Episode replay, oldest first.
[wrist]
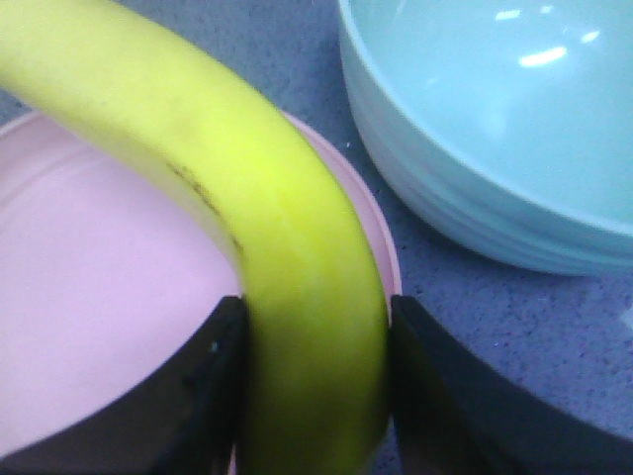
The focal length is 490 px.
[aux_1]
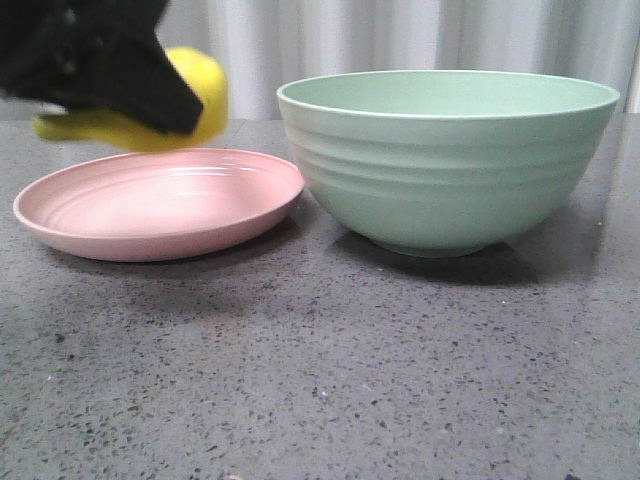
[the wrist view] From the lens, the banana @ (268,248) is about 10 cm away.
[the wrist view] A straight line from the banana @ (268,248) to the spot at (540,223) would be 9 cm long.
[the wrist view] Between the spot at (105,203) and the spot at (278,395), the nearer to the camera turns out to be the spot at (278,395).
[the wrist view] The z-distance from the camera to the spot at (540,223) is 14 cm.
